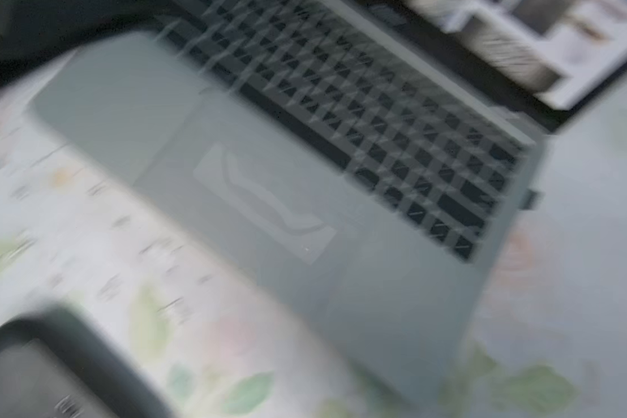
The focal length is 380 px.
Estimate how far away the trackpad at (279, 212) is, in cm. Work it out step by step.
Real size ≈ 14.0 cm
Edges: (177, 134), (345, 263)
Apparent size = √((345 − 177)² + (263 − 134)²) = 212 px
Depth = focal length × real size ÷ apparent size = 380 × 14.0 ÷ 212 = 25.1 cm
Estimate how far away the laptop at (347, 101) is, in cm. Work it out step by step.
Real size ≈ 22.4 cm
Edges: (226, 259), (416, 13)
Apparent size = √((416 − 226)² + (259 − 13)²) = 311 px
Depth = focal length × real size ÷ apparent size = 380 × 22.4 ÷ 311 = 27.4 cm
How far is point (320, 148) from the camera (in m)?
0.268
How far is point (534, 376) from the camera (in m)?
0.256
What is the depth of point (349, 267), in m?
0.254
